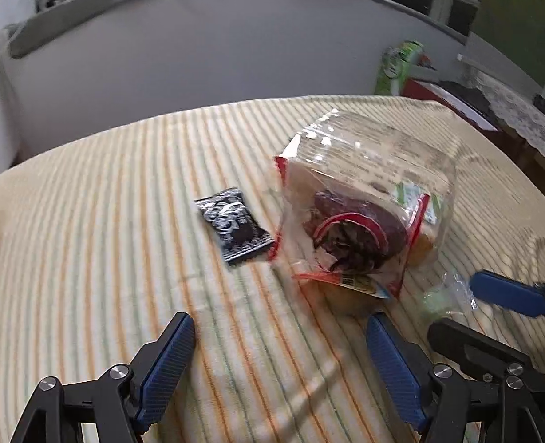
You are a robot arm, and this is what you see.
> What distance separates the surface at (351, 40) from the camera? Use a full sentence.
The surface at (351, 40) has a depth from the camera of 25.3 inches.
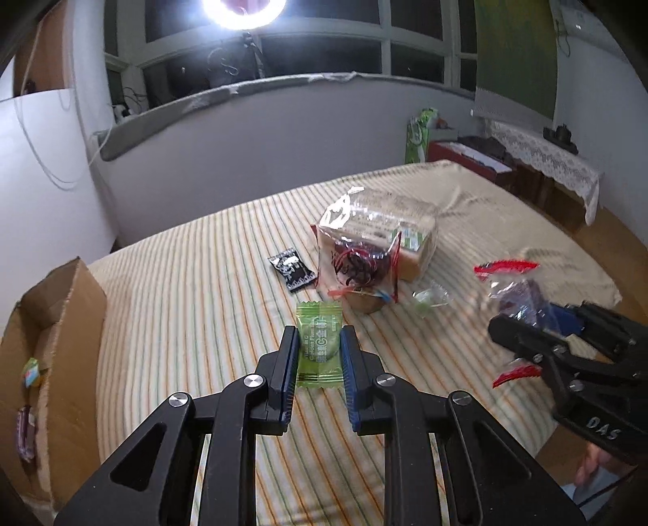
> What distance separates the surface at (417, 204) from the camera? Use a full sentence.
The surface at (417, 204) has a depth from the camera of 8.9 inches.
